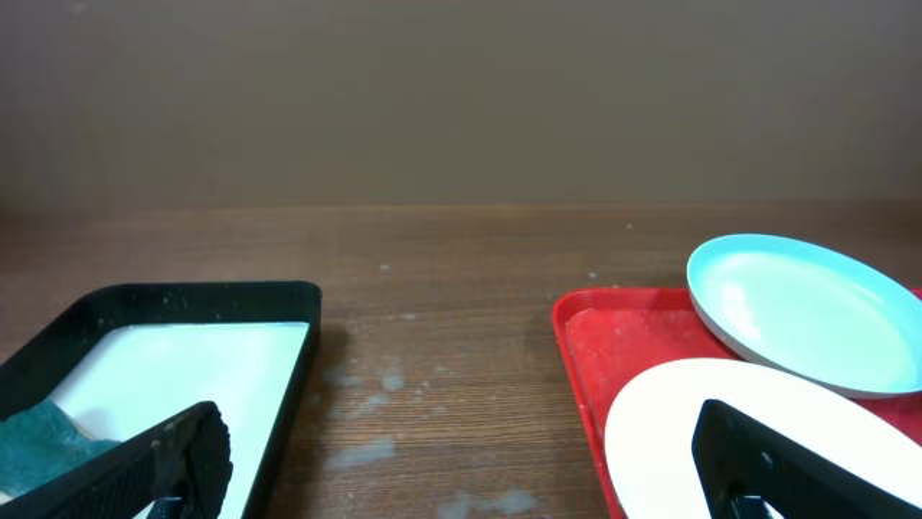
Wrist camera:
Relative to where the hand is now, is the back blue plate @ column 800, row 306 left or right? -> right
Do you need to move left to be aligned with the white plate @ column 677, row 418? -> no
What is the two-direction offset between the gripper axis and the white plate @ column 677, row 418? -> right: 0.141 metres, down: 0.154 metres
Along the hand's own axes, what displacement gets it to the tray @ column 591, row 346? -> right: 0.102 metres, down: 0.151 metres, forward: 0.232 metres
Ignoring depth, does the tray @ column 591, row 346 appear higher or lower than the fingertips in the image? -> higher
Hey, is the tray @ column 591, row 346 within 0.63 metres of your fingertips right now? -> yes
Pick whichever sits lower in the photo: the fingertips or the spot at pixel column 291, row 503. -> the spot at pixel column 291, row 503
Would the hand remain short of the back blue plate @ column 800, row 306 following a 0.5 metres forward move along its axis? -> no
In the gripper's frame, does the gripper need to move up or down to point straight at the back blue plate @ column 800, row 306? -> down
